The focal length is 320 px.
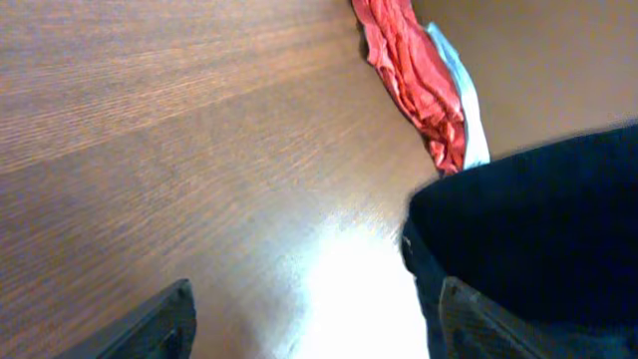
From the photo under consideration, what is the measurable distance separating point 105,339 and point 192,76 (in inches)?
10.97

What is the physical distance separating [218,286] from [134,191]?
0.312 feet

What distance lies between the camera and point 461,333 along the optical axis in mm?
82

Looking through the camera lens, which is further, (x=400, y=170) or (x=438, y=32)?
(x=438, y=32)

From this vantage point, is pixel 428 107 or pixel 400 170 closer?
pixel 400 170

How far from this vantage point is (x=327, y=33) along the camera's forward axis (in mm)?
490

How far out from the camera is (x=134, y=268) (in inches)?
8.52

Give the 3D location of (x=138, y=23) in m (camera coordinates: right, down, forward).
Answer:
(-0.157, -0.135, 0.276)

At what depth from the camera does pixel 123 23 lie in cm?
26.6

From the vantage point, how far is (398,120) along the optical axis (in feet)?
1.845

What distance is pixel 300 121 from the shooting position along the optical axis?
15.08 inches

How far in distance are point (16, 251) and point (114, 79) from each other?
0.136 metres

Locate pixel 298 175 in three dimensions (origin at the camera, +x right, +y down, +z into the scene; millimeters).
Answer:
(-23, -6, 353)

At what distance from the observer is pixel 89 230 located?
0.206m

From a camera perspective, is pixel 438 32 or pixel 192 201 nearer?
pixel 192 201

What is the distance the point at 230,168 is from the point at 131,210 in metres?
0.092

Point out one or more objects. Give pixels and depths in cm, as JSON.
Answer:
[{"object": "red garment", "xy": [414, 70], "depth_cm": 59.5}, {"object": "pale cloth", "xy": [471, 111], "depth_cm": 60.9}]

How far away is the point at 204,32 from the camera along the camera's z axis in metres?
0.323
